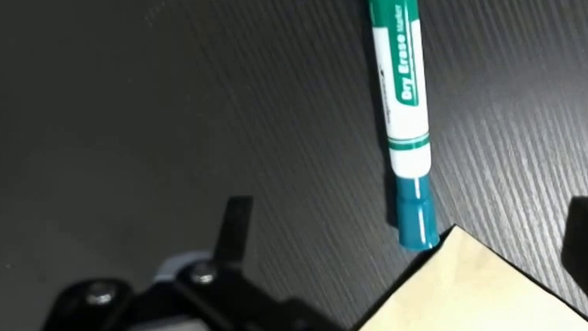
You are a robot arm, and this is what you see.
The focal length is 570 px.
What's the as-the-crow-flies distance from the point at (127, 71) to the point at (331, 19) (mm)? Tell me briefly.
Answer: Roughly 89 millimeters in a straight line.
For this image, determine the depth of the marker. [mm] Answer in a sentence.
Answer: That's 233 millimeters.
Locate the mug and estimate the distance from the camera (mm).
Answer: I don't see the mug anywhere in the frame.
